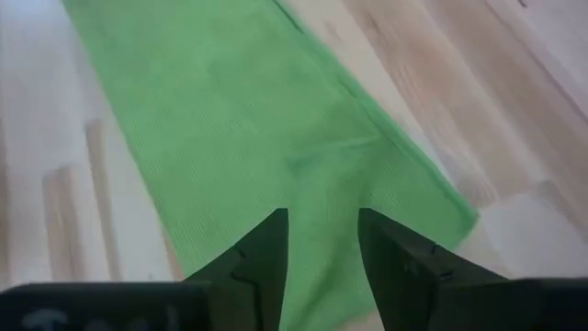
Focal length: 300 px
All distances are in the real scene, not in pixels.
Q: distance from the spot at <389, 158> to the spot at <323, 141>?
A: 42 mm
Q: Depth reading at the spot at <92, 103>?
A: 244 mm
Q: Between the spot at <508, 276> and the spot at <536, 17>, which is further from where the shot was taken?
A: the spot at <536, 17>
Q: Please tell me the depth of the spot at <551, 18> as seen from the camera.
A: 187 mm
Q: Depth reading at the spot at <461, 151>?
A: 178 mm
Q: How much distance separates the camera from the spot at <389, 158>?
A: 182 mm
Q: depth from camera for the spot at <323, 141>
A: 192 mm
